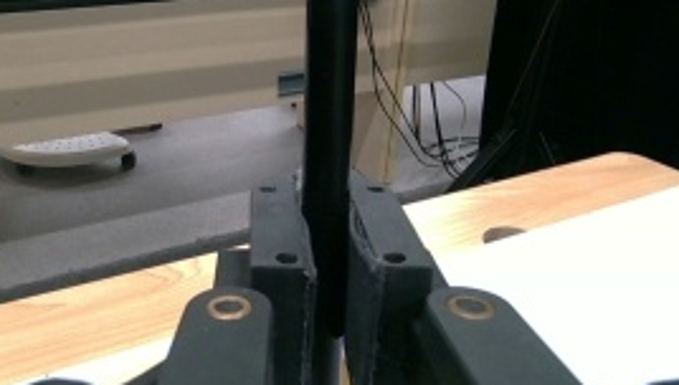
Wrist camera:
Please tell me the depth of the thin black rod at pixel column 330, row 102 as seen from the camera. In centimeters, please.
It's 9.0 cm away.
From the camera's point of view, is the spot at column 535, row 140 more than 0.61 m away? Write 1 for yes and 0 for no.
1
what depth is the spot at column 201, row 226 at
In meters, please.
The depth is 1.539 m.
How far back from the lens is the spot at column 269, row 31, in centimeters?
Roughly 138.1 cm from the viewpoint.
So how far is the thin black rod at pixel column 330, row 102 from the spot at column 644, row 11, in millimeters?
About 1543 mm.
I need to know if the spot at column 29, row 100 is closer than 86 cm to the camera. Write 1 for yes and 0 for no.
0
